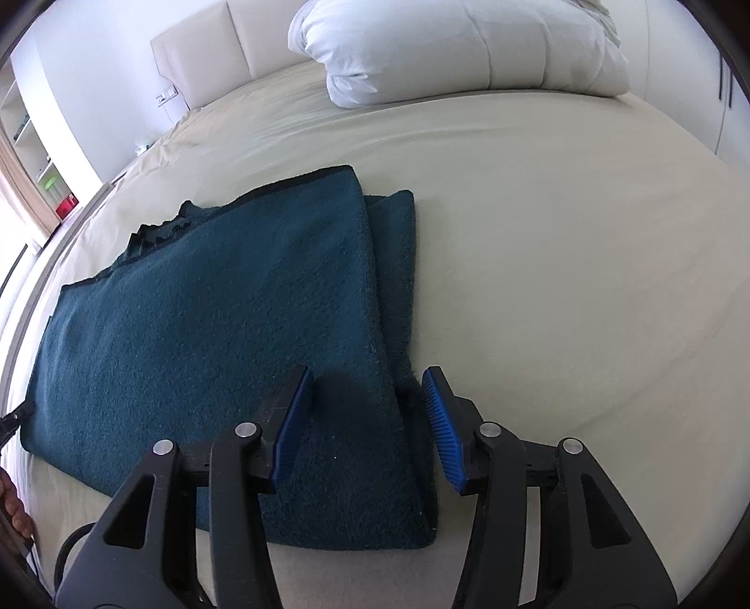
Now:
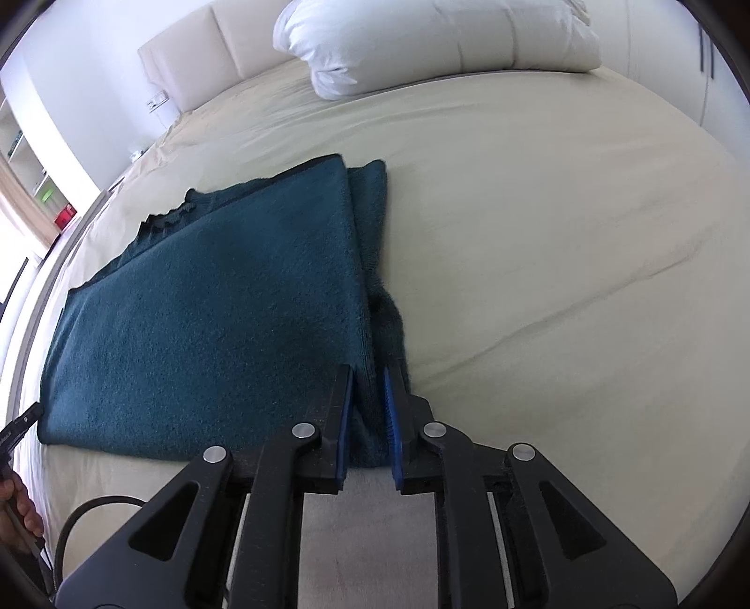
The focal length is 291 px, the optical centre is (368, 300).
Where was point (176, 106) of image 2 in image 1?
[185, 102]
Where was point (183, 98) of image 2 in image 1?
[192, 94]
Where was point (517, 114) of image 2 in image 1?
[552, 142]
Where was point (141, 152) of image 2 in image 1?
[146, 147]
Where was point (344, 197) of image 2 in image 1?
[361, 237]
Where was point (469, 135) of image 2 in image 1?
[503, 165]
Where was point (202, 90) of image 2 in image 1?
[213, 87]
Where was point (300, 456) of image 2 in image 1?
on the gripper
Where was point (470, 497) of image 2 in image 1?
on the gripper
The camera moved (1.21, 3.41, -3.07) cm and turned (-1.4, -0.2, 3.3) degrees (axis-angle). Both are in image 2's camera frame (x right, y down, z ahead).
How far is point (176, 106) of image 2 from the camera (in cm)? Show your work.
Match in image 1: (185, 102)
Lens distortion: too large to triangulate
Estimated depth ≈ 132.6 cm
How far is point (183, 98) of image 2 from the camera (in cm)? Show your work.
Match in image 1: (192, 94)
Lens distortion: too large to triangulate
Estimated depth ≈ 126.1 cm
